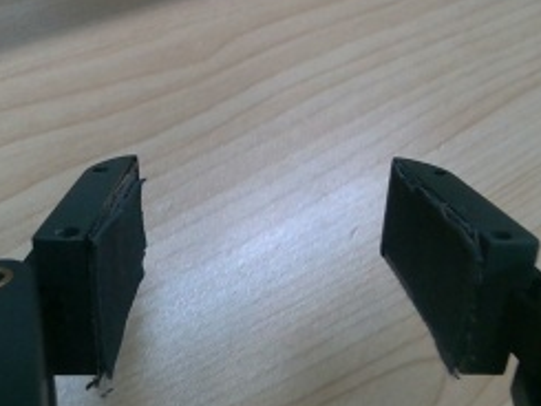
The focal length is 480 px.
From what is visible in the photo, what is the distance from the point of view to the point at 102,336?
0.252 ft

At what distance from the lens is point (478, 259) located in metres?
0.078

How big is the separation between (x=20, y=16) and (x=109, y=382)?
0.131m

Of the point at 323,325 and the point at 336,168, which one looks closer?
the point at 323,325

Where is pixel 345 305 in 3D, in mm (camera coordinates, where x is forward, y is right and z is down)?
(134, 20, 28)

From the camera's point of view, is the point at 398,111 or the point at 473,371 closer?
the point at 473,371

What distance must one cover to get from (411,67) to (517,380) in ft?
0.456

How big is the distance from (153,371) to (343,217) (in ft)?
0.232

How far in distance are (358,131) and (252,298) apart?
0.236 ft

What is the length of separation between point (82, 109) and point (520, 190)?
0.483 feet

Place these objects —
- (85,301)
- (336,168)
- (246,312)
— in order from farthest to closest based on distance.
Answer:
1. (336,168)
2. (246,312)
3. (85,301)

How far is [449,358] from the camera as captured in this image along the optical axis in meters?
0.086

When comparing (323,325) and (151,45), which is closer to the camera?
(323,325)

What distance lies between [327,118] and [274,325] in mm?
76

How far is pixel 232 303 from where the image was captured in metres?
0.127

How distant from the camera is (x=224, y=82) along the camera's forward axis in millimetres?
166

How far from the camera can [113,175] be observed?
9.2 centimetres

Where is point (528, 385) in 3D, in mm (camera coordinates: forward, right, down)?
(74, 38, 27)

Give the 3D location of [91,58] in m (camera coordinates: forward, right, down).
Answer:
(0.160, -0.062, -0.050)

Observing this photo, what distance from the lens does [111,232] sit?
80 mm

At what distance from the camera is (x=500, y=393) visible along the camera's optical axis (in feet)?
0.426

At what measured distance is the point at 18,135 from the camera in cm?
13.9

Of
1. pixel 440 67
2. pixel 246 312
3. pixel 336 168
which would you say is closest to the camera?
pixel 246 312
